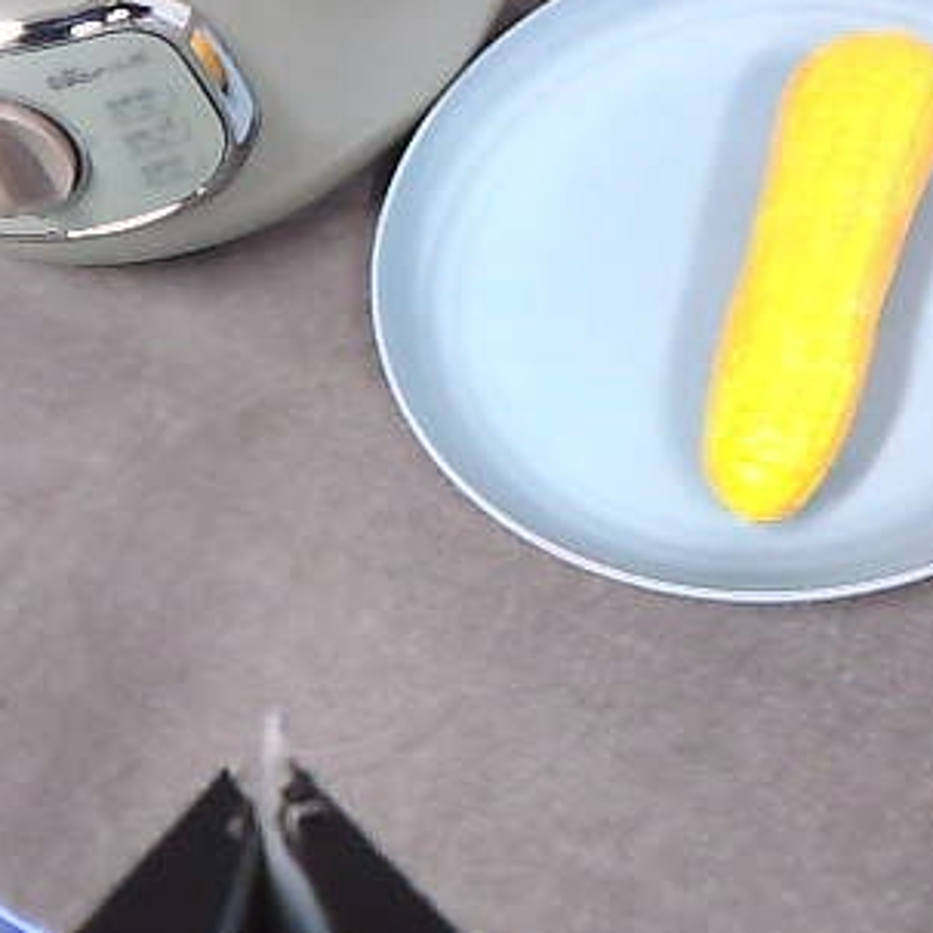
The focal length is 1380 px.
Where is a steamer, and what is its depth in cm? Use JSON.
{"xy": [272, 16], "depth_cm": 34.8}
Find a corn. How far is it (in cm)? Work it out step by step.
Position in the image: (832, 266)
Endpoints: (734, 513), (893, 31)
Span in the image = sqrt((893 - 734)**2 + (513 - 31)**2) = 508 px
True span ~ 13.1 cm
Depth = focal length * true span / span in the image = 1380 * 13.1 / 508 = 35.6 cm
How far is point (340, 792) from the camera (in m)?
0.357
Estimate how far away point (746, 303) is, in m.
0.339
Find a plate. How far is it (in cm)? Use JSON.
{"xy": [552, 260], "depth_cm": 39.6}
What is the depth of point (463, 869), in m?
0.340
